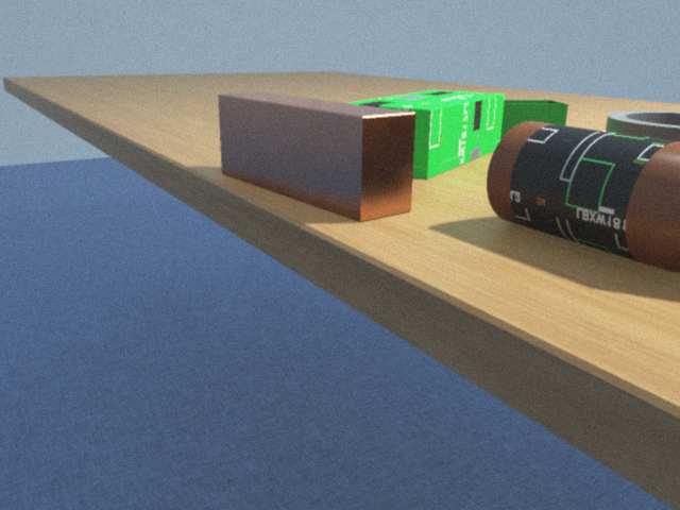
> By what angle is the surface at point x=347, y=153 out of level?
About 90°
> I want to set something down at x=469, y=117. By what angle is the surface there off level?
About 90°
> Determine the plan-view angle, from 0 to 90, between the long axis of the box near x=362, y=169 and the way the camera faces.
About 38°
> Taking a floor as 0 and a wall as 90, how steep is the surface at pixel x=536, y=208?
About 69°
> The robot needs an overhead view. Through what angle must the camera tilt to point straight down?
About 71°
